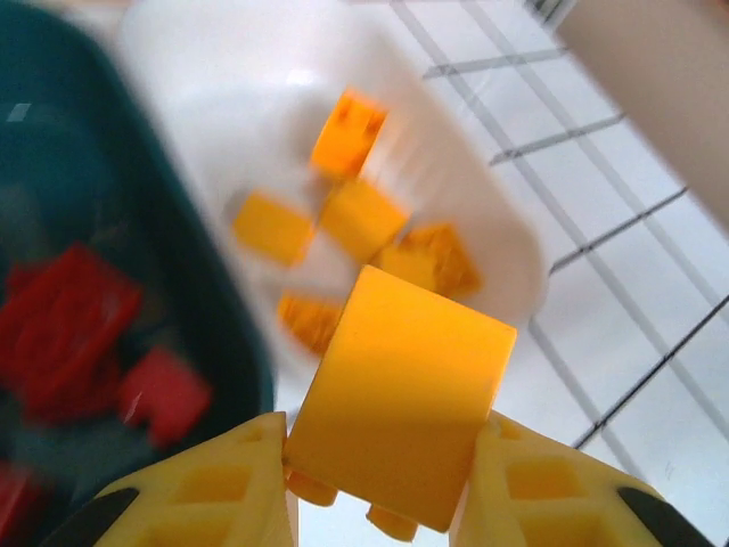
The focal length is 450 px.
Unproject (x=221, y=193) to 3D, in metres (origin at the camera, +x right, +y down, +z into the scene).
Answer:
(-0.082, -0.048, 0.263)

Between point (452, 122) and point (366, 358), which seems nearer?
point (366, 358)

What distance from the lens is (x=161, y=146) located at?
0.625 ft

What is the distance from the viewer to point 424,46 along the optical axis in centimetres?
41.4

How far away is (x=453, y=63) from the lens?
418 millimetres

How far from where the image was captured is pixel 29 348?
16.1 cm

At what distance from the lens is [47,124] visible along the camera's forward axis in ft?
0.782

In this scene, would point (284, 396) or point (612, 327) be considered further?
point (612, 327)

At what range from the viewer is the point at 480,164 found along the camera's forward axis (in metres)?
0.261

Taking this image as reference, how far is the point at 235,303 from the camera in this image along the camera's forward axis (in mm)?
172

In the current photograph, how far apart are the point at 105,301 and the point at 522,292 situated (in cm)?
19.3

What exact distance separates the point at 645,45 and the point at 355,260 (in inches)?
18.17

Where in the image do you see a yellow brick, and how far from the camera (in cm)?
(399,393), 7.7 cm

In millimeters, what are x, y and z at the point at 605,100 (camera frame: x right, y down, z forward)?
(265, -191, 487)

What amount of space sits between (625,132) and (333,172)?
0.365m

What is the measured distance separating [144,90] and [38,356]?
0.396ft

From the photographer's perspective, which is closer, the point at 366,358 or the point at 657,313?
the point at 366,358

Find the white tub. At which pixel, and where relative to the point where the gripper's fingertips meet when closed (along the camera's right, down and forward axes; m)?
(515,260), offset (0.085, -0.043, 0.159)

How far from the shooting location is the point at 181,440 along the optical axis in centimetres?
18.3
